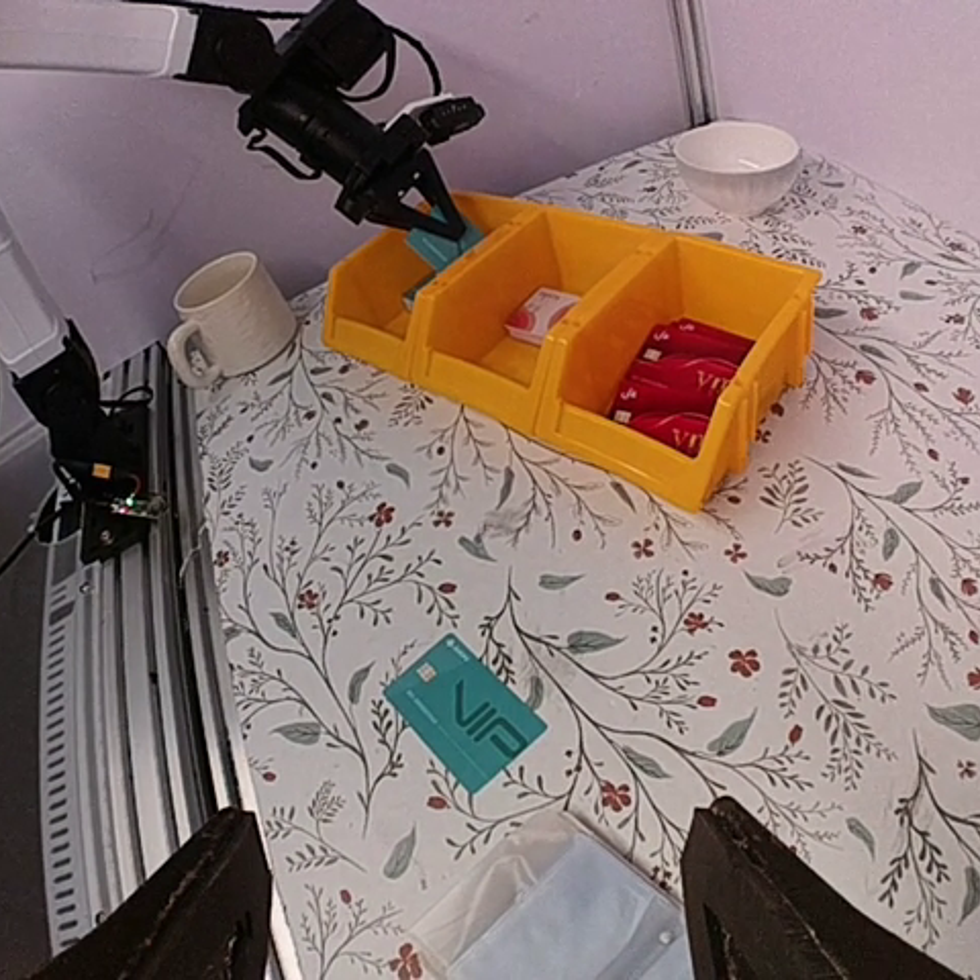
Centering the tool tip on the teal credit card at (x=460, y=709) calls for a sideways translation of 0.004 m left.
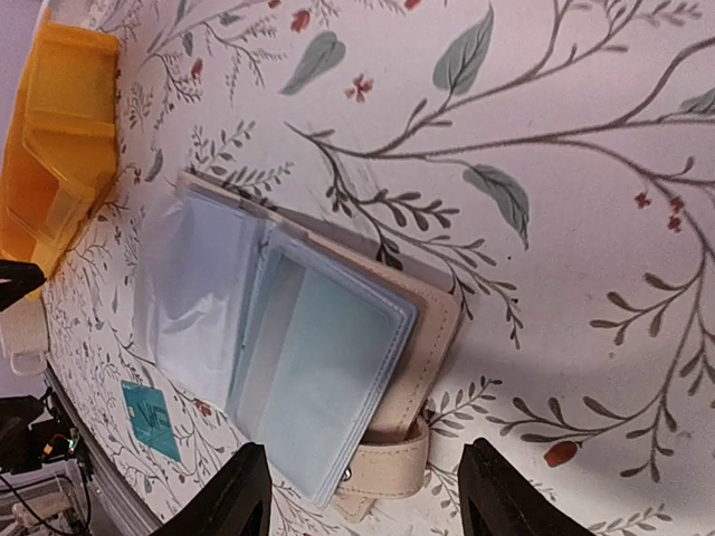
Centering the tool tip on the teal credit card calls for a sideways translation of 0.157 m left.
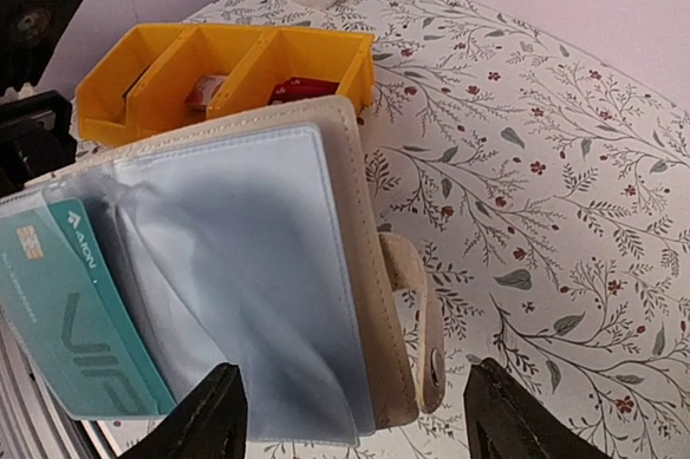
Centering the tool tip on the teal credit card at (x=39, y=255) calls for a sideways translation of 0.101 m left.
